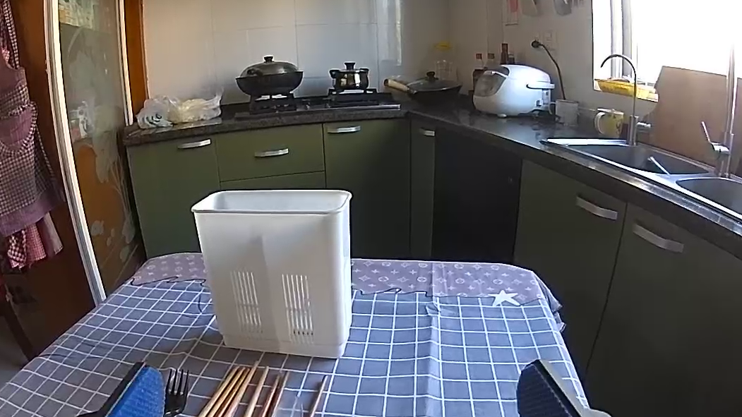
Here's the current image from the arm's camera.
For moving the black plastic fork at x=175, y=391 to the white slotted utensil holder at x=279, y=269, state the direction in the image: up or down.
up

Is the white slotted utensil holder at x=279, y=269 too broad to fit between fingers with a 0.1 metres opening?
yes

